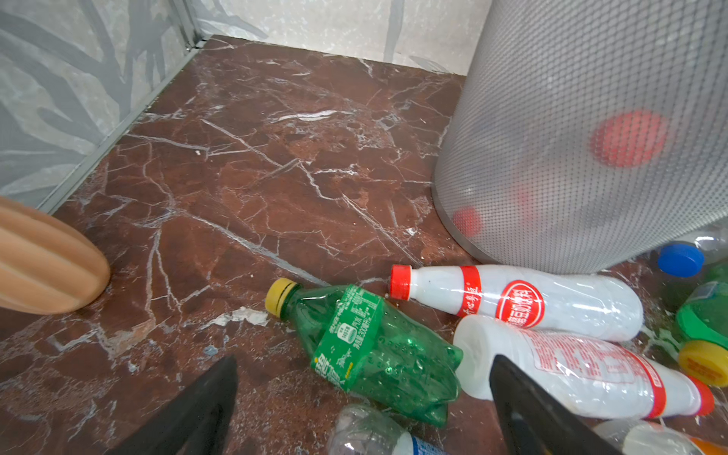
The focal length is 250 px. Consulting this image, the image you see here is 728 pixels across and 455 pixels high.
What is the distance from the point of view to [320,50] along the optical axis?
0.510 m

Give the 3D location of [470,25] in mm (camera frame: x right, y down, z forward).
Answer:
(195, -340, 461)

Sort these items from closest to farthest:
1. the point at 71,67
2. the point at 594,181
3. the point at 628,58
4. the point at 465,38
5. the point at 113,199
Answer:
the point at 628,58
the point at 594,181
the point at 113,199
the point at 71,67
the point at 465,38

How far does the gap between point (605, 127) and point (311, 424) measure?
0.879ft

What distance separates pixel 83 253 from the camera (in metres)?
0.200

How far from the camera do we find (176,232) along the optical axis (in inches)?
10.35

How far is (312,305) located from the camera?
0.209m

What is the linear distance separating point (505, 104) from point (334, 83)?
12.81 inches

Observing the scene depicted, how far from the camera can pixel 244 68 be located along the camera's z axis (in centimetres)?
43.2

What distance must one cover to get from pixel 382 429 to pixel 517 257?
187 mm

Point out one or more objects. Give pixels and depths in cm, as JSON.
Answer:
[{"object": "crushed green bottle", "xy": [373, 346], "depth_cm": 19.0}]

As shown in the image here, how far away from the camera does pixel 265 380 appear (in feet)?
0.669

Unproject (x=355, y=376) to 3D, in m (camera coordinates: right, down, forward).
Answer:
(-0.005, 0.099, 0.180)

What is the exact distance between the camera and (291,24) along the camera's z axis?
0.489 metres

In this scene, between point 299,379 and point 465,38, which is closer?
point 299,379

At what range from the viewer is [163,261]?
0.246 metres

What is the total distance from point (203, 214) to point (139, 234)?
59 millimetres

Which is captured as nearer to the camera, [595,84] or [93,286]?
[595,84]
